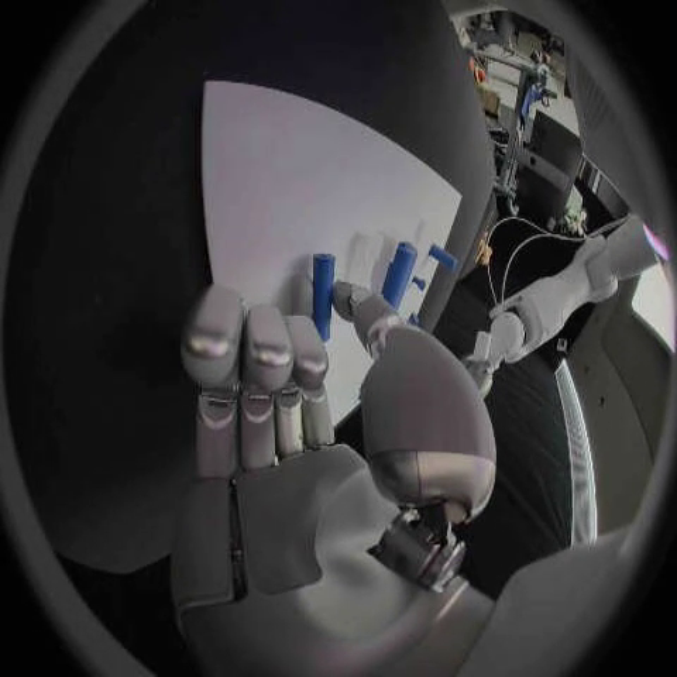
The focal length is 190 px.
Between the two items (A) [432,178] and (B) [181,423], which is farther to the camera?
(A) [432,178]

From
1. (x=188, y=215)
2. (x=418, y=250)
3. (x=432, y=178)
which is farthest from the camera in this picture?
(x=418, y=250)

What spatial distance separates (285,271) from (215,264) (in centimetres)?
4.7

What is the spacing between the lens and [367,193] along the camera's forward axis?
134mm

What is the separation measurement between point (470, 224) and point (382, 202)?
0.461 m

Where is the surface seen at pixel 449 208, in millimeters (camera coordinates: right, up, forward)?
(192, 173, 256)

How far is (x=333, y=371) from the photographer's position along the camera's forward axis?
23.6cm

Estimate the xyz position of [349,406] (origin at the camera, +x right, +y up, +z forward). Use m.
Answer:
(0.030, -0.116, 0.383)

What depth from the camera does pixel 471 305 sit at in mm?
1984

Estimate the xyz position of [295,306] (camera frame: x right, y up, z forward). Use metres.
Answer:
(-0.030, 0.019, 0.144)

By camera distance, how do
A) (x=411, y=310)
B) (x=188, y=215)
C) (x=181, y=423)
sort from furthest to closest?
(x=411, y=310), (x=181, y=423), (x=188, y=215)

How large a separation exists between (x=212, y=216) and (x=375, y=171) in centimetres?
12.2

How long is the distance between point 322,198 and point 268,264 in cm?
4.9

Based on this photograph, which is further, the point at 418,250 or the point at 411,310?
the point at 411,310

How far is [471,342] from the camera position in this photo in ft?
4.878

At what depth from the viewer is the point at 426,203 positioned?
20.0 centimetres

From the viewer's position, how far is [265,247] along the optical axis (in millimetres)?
103

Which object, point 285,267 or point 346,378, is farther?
point 346,378

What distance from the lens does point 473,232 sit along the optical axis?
0.480m

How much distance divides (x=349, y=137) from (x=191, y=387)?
0.176 meters

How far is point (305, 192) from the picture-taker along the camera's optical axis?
10.2 cm

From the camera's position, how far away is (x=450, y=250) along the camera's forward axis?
0.378 meters

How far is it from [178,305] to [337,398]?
0.828ft
